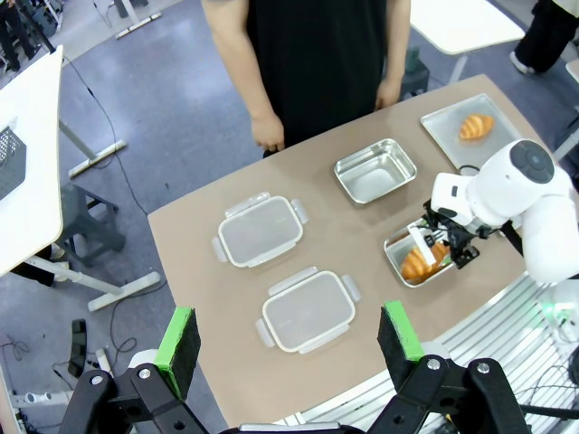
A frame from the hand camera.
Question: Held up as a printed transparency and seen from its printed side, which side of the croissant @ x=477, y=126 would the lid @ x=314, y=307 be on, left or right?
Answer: left

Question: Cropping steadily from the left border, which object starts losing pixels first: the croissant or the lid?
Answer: the lid

